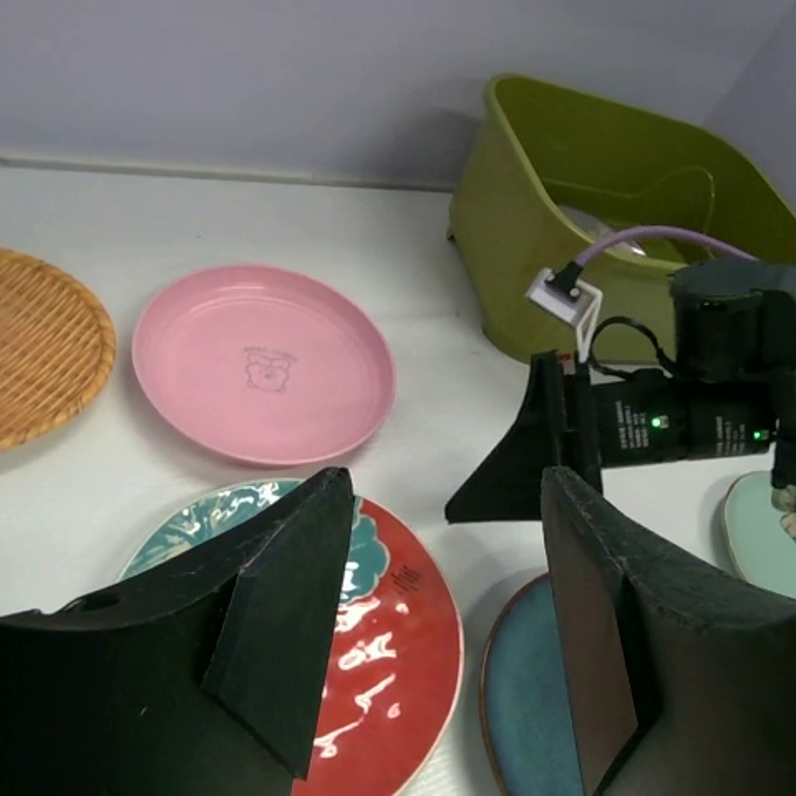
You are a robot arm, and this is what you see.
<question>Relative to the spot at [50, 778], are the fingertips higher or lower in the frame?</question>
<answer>higher</answer>
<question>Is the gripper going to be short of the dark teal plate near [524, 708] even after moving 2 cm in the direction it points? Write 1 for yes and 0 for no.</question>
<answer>1</answer>
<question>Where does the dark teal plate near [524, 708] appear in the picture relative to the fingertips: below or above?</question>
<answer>below</answer>
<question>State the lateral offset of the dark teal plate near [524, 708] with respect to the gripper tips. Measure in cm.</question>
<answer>4.3 right</answer>
